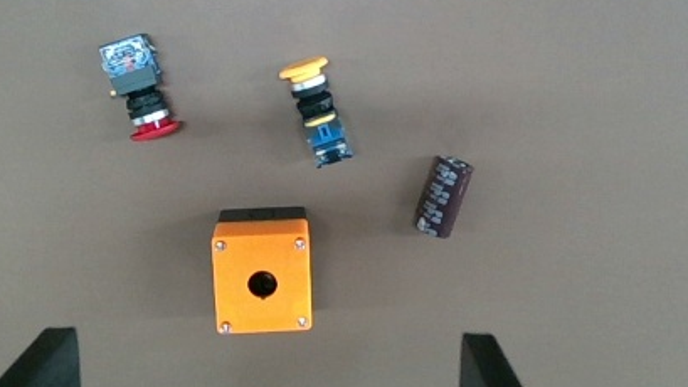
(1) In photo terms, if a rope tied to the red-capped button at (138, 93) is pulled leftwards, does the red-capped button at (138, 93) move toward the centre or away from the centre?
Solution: away from the centre
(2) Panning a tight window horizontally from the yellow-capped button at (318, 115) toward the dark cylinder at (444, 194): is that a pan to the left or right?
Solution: right
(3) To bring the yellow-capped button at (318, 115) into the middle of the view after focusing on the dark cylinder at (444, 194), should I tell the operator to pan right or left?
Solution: left
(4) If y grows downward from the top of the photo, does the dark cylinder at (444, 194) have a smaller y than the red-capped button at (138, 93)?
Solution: no
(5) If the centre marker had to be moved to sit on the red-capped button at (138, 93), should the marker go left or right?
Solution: left
